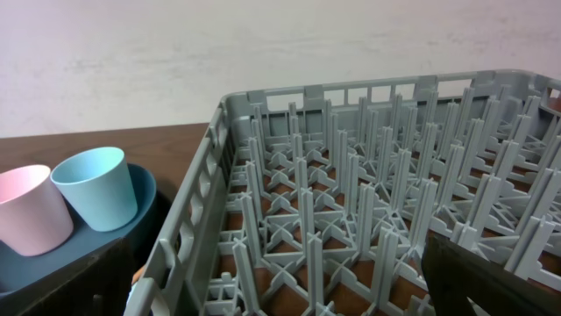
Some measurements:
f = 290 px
**Report the distance the pink cup at (31, 211) lies ahead of the fingertips along the gripper's heading. A rough figure will do. Use a full sentence.**
Along the tool axis, the pink cup at (31, 211) sits beyond the tool tip by 166 millimetres.

**Left/right offset of the pink cup at (31, 211) with respect to the end effector? A rough figure will do. Use a full sentence.**
Measured sideways from the fingers, the position of the pink cup at (31, 211) is 254 millimetres left.

